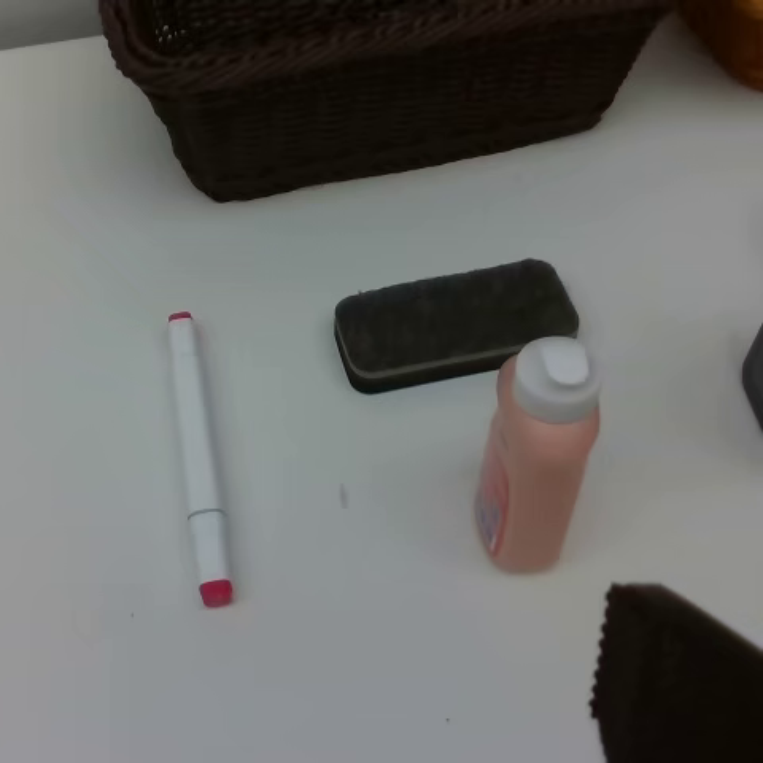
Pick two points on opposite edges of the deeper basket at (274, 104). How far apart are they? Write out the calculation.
True span ≈ 25.2 cm
Edges: (150, 100), (611, 100)
Apparent span = 611 - 150 = 461 px
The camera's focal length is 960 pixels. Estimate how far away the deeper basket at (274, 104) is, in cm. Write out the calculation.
Distance = focal length · true span / apparent span = 960 · 25.2 / 461 = 52.5 cm
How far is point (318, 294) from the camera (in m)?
0.49
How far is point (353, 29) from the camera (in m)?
0.46
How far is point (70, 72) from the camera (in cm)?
61.8
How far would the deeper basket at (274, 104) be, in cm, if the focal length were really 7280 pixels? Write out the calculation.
Distance = focal length · true span / apparent span = 7280 · 25.2 / 461 = 398.0 cm
